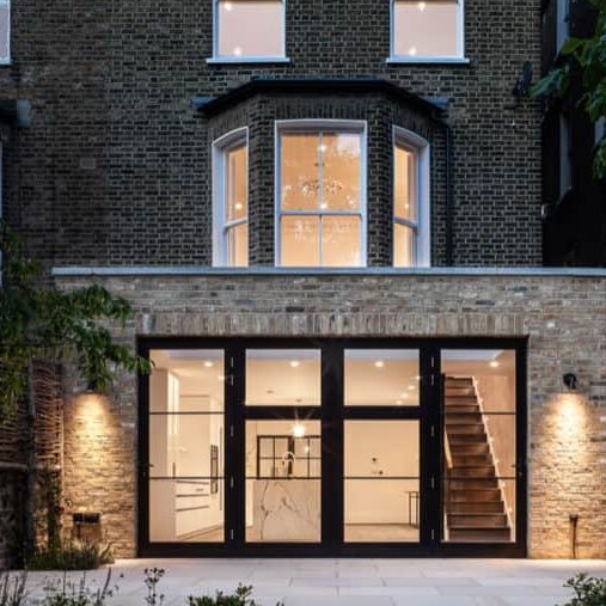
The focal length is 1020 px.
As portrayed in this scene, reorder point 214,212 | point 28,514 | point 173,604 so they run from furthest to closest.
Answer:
point 214,212
point 28,514
point 173,604

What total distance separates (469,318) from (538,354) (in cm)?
114

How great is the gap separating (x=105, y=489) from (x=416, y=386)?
15.4 ft

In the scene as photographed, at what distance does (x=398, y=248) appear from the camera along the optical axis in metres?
16.3

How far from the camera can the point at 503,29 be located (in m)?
17.0

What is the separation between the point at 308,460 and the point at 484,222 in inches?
196

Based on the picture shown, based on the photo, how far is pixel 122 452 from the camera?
1465cm

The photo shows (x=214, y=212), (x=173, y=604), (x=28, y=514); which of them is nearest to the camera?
(x=173, y=604)

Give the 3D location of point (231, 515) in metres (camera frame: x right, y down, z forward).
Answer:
(-1.04, 3.07, 14.72)

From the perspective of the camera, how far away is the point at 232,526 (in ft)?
48.3

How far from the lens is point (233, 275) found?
14827 mm

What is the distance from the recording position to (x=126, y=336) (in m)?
14.8

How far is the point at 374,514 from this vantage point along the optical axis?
48.4 ft

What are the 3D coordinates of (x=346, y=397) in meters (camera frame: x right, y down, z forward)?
(0.63, 1.38, 14.85)

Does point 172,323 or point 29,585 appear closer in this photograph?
point 29,585

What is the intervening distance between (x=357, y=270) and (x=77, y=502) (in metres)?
5.19

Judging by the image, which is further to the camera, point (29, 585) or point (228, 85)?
point (228, 85)

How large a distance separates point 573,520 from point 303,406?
4213 mm

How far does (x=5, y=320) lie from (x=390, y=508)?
918 centimetres

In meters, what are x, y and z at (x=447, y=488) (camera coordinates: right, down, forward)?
(2.09, 2.68, 14.67)

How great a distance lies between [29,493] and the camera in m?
14.0

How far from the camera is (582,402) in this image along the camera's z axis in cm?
1460
